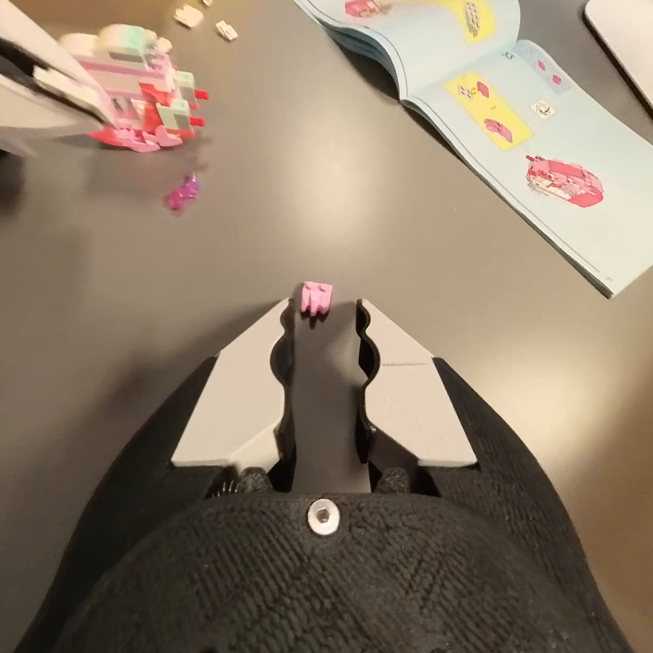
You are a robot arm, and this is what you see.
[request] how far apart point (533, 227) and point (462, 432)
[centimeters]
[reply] 17.2 cm.
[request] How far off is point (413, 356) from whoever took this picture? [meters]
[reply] 0.094 m.
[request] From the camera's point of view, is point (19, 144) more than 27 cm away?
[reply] No.
